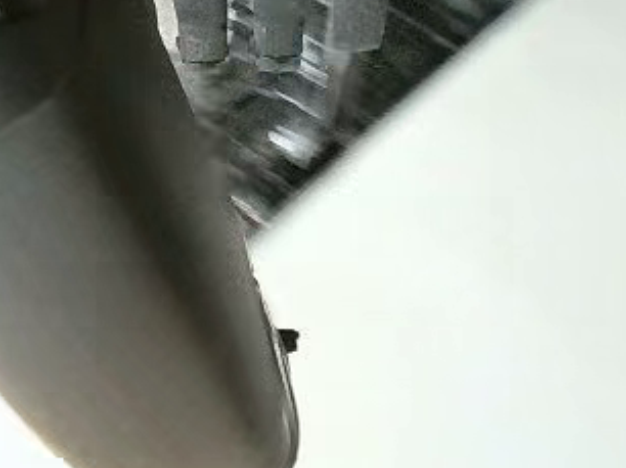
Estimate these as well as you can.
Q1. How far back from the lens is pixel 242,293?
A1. 8.2 cm

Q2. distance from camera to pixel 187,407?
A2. 8.1 cm

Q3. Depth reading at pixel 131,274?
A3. 6.4 cm

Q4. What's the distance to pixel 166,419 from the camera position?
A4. 8.0 cm

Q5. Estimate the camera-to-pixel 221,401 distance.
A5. 8.5 cm

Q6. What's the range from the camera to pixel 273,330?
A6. 9.5 cm

